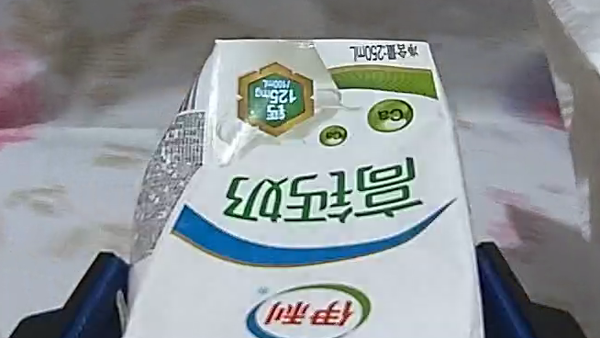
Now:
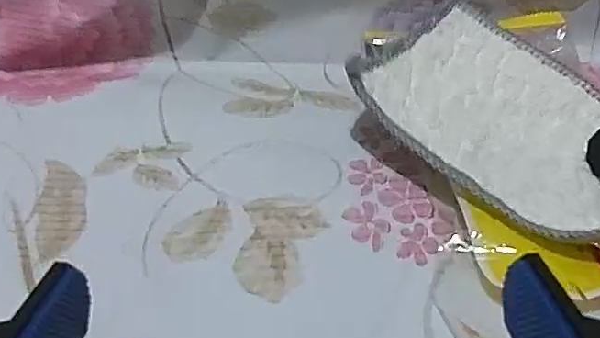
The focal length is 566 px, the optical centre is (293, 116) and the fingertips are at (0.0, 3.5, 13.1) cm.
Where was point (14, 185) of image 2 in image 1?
out of view
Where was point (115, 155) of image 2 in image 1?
[17, 194]
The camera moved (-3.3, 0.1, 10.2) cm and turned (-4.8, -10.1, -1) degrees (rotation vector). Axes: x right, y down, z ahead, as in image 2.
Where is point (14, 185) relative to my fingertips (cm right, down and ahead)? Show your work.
Match in image 1: out of view, so can't triangulate
Depth ≈ 19.9 cm
Right of the camera ≈ -10.8 cm
Down from the camera ≈ 2.6 cm
From the fingertips = (right, down, depth) - fingertips = (-10.8, 2.6, 19.9) - (0.0, 3.5, 13.1) = (-10.8, -0.9, 6.8) cm
Between the fingers? no
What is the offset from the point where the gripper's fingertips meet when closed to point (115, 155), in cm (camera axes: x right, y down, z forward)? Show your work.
Match in image 1: (17, 194)
Lens distortion: too large to triangulate
Depth ≈ 21.1 cm
Right of the camera ≈ -6.9 cm
Down from the camera ≈ 1.5 cm
From the fingertips = (right, down, depth) - fingertips = (-6.9, 1.5, 21.1) - (0.0, 3.5, 13.1) = (-6.9, -2.0, 8.0) cm
Between the fingers? no
